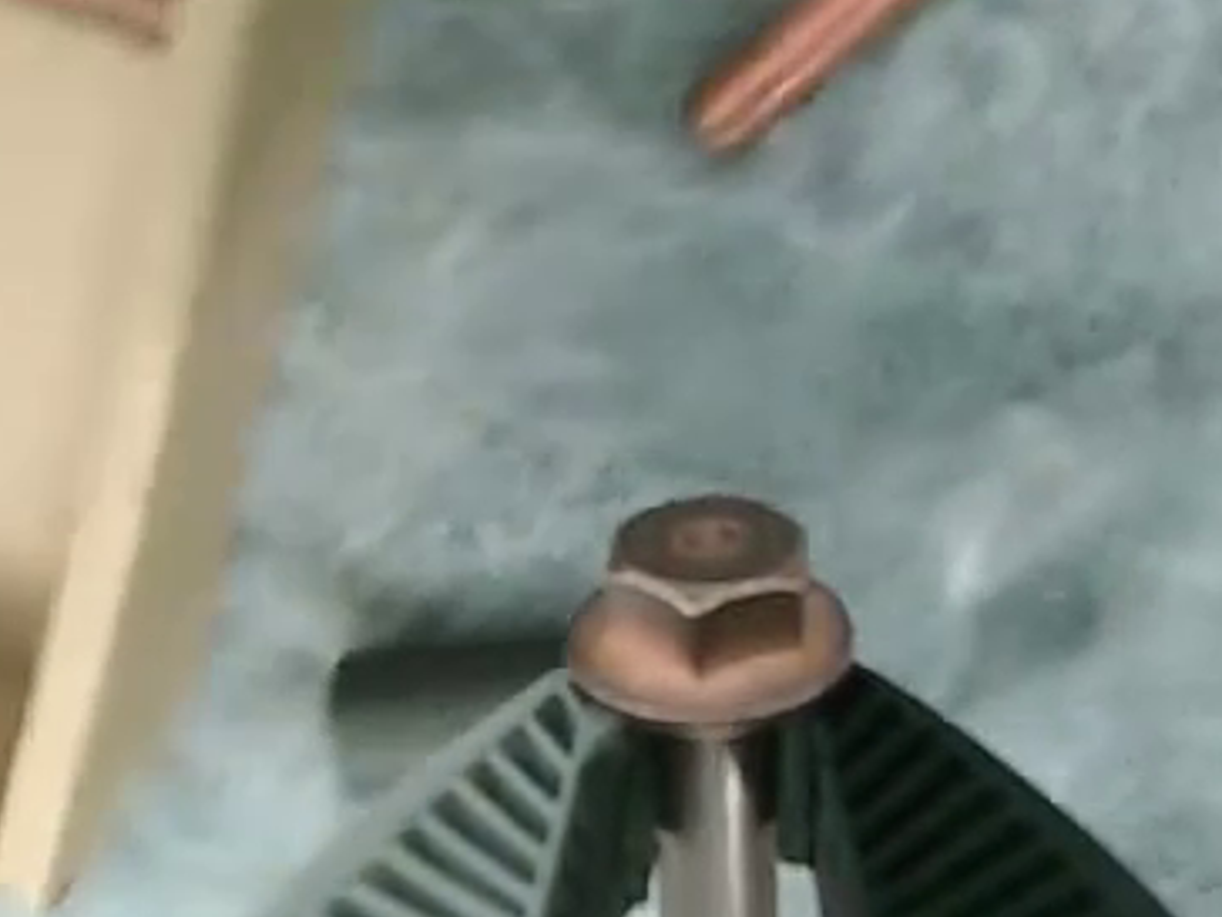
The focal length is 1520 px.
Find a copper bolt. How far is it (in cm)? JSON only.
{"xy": [716, 878], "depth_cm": 12.2}
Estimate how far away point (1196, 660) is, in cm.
18.2
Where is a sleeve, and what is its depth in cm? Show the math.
Pixel: (407, 690)
Edge pixels: (335, 741), (510, 621)
Apparent size = √((510 - 335)² + (741 - 621)²) = 212 px
Real size ≈ 2.4 cm
Depth = focal length · real size / apparent size = 1520 · 2.4 / 212 = 17.2 cm
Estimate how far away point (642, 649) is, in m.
0.11
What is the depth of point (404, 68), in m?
0.16
